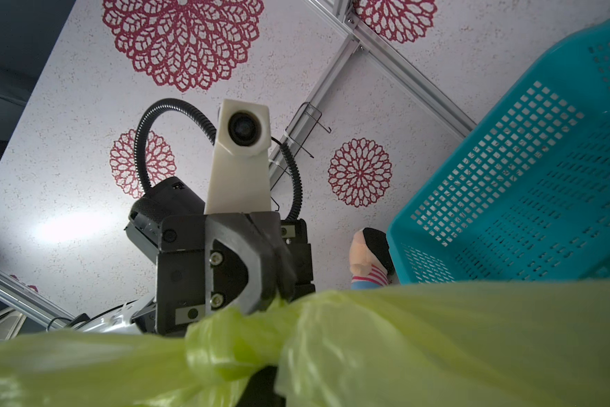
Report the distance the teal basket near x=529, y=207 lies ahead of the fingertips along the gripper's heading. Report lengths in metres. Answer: 0.236 metres or so.
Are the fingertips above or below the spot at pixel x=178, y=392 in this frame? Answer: The fingertips appear above the spot at pixel x=178, y=392 in the frame.
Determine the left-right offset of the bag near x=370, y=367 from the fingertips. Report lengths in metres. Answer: It comes to 0.017 metres right.
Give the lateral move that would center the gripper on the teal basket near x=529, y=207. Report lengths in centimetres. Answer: Roughly 31.4 centimetres right for the teal basket near x=529, y=207.
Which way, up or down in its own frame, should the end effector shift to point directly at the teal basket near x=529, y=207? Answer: For pointing at the teal basket near x=529, y=207, the required vertical shift in the gripper frame is down.
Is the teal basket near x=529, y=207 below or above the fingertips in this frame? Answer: The teal basket near x=529, y=207 appears above the fingertips in the frame.
